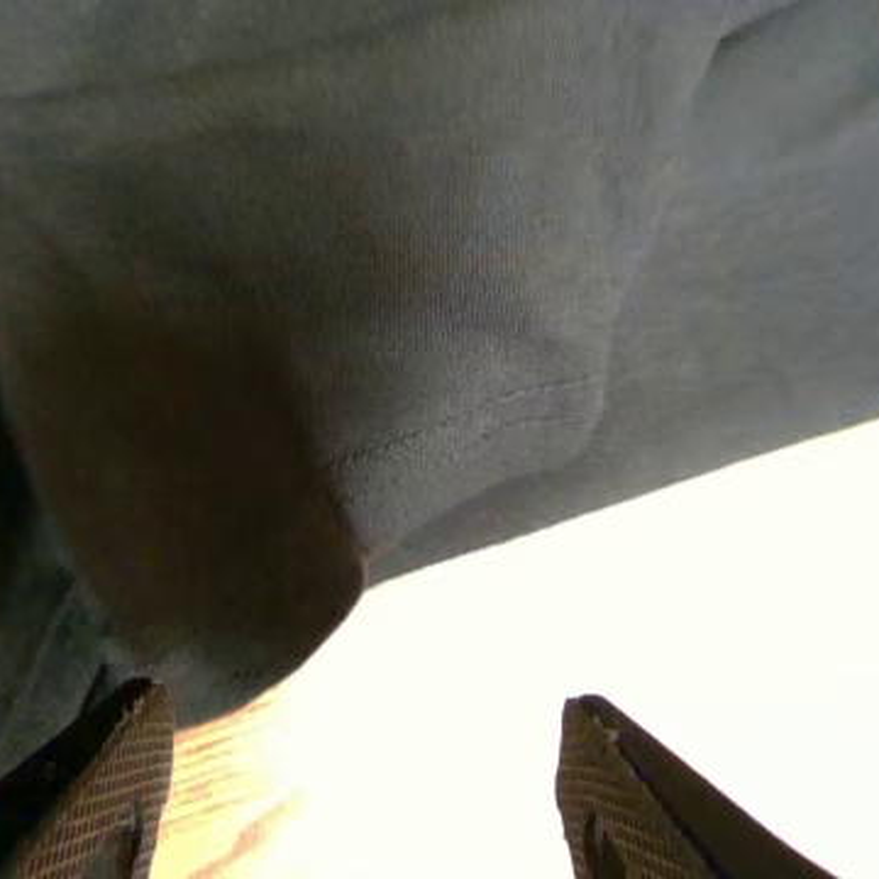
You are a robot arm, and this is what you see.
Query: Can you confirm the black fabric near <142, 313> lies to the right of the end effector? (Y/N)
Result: N
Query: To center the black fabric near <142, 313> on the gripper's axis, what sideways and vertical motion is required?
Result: Left by 4.3cm, up by 2.8cm
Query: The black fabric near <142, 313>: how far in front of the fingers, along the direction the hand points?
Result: Roughly 7.5cm
